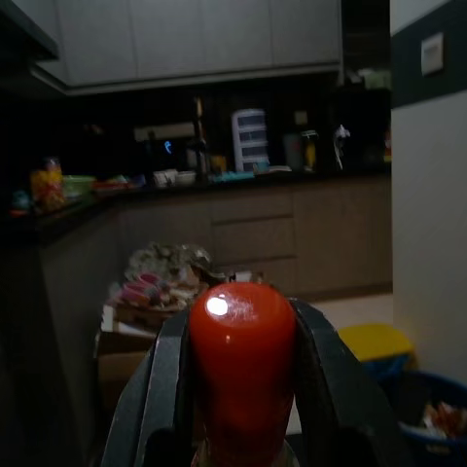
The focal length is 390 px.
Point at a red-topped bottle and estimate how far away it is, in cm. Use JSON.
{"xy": [242, 341], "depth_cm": 8.1}
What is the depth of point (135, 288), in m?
1.416
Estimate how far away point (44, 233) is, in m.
1.069
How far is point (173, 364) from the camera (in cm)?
7.8
